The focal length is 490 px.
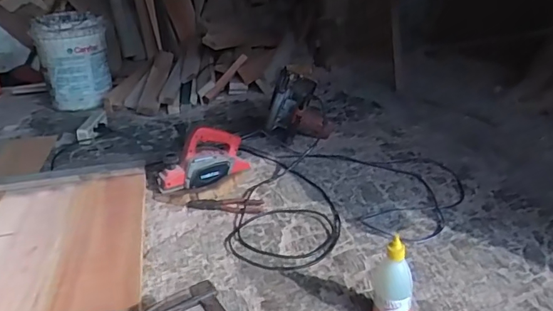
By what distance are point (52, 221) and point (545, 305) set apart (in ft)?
3.57

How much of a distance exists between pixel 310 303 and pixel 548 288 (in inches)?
18.45

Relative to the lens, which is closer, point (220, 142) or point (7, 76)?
point (220, 142)

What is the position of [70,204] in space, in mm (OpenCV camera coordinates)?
(-536, 126, 1242)

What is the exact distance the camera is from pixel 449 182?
1.37 metres

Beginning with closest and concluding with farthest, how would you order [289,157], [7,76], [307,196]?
[307,196], [289,157], [7,76]

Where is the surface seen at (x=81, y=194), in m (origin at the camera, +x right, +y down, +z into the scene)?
(-0.531, 0.105, 1.299)

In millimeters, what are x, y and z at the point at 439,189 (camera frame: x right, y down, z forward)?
(442, 93, 1338)

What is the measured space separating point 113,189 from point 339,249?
0.64 metres

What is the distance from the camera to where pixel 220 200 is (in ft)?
4.32

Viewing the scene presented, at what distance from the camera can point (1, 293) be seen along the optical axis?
3.022 ft

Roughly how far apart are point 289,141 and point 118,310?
0.85 meters

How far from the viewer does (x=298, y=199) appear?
1306 mm

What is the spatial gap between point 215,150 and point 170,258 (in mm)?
382

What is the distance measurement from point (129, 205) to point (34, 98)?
128.0 centimetres

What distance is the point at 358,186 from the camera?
1369mm

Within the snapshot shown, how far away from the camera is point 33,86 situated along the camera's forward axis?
232.9 cm

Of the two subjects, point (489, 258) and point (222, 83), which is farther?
point (222, 83)

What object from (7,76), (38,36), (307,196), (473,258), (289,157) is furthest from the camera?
(7,76)

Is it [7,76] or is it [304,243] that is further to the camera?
[7,76]

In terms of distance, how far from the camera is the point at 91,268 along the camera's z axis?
3.214 ft

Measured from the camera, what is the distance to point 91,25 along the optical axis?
1.92 metres

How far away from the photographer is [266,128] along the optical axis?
1.59 metres
